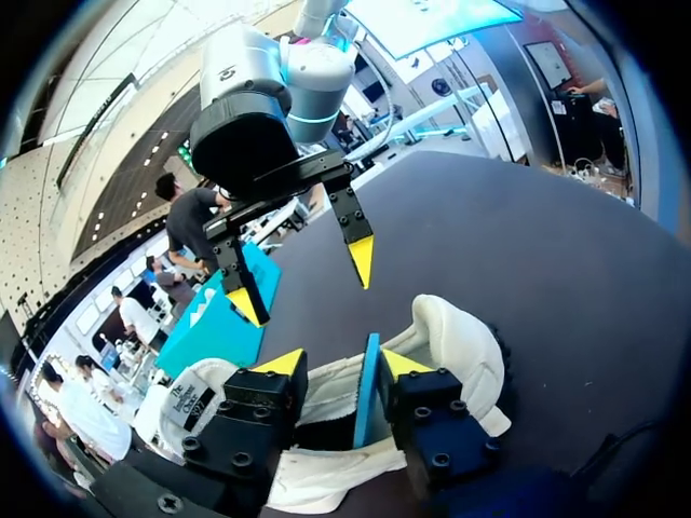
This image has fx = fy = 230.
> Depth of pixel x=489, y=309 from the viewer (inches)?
About 7.7 in
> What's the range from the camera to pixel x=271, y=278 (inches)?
About 24.9 in
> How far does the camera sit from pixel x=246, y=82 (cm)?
About 14.1 cm
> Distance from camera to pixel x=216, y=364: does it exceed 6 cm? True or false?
True
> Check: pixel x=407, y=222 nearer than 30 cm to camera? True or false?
False
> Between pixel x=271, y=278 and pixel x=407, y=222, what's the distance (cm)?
About 40.7 cm
